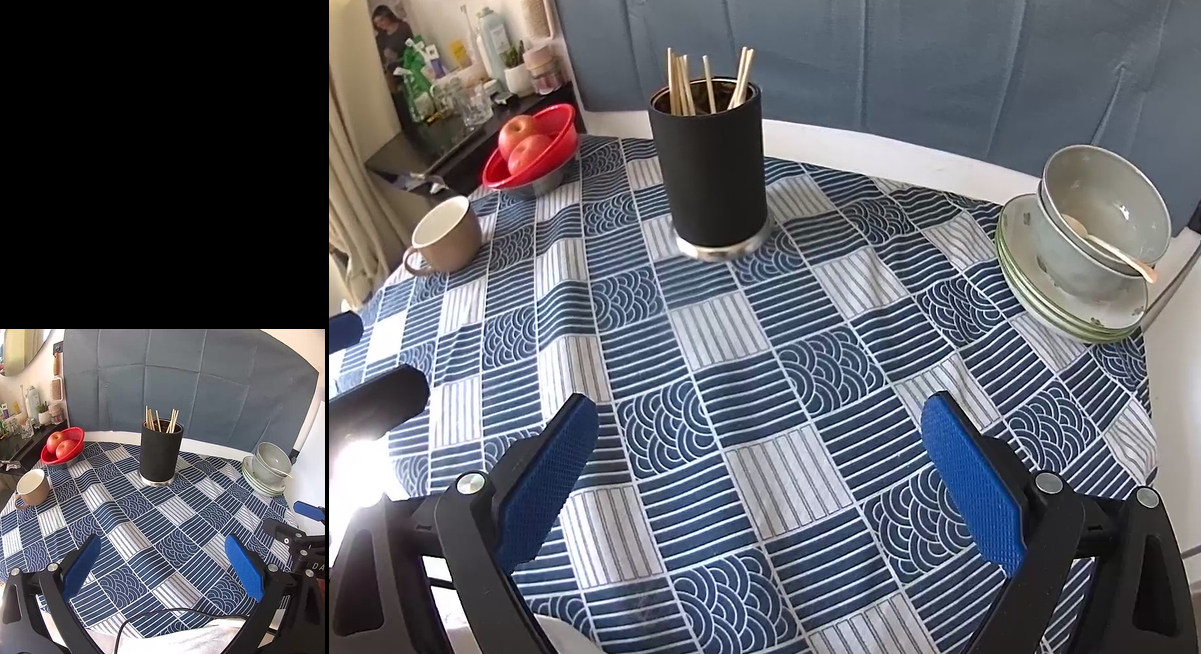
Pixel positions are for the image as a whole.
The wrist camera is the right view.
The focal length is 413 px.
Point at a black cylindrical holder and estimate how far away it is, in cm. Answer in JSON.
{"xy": [714, 171], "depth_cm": 36.6}
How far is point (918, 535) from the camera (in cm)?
23.9
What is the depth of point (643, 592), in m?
0.223
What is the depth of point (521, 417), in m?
0.320
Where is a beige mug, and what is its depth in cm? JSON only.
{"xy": [446, 236], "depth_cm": 41.2}
